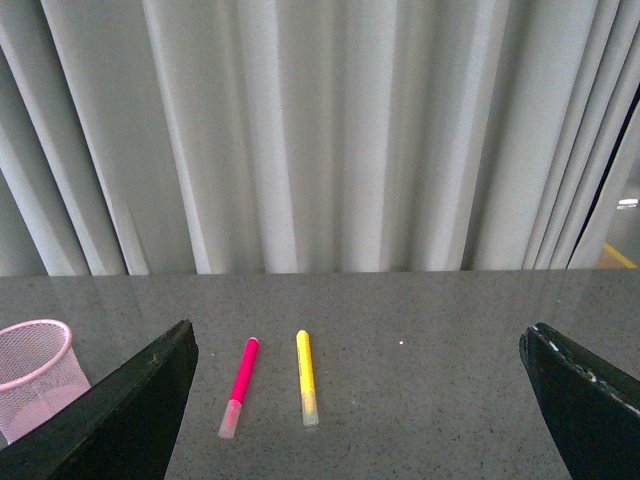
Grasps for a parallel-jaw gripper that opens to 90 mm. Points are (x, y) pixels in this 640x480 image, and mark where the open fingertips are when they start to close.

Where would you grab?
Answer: [[290, 374], [321, 371]]

